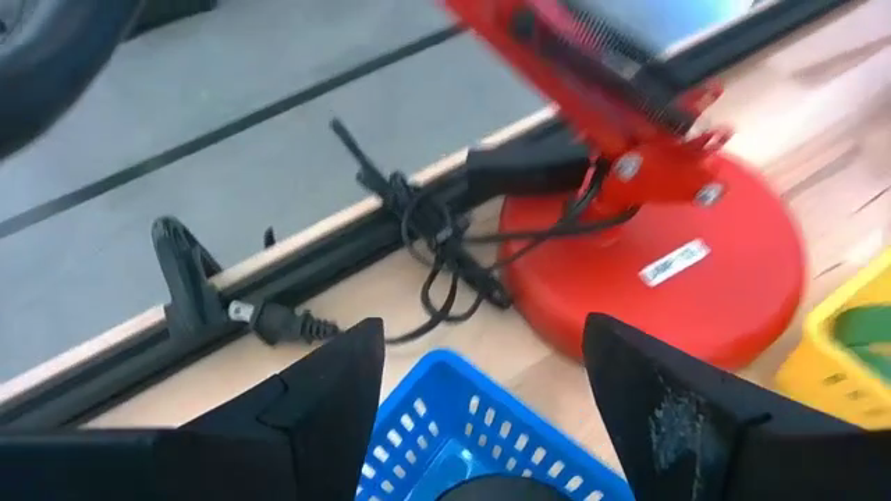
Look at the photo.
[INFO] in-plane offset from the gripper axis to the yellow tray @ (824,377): 0.13 m right, then 0.04 m down
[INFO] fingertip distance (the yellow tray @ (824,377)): 0.14 m
